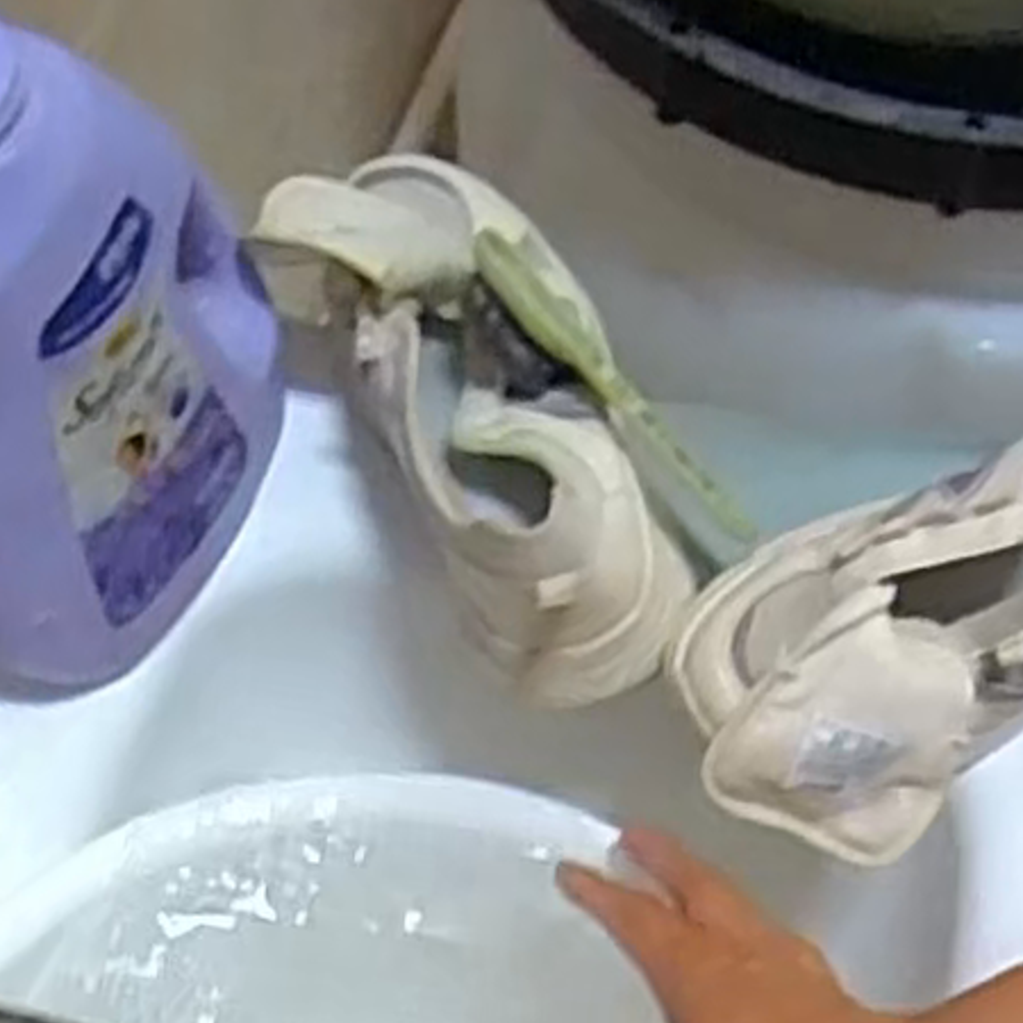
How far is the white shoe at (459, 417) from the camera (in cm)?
62.8
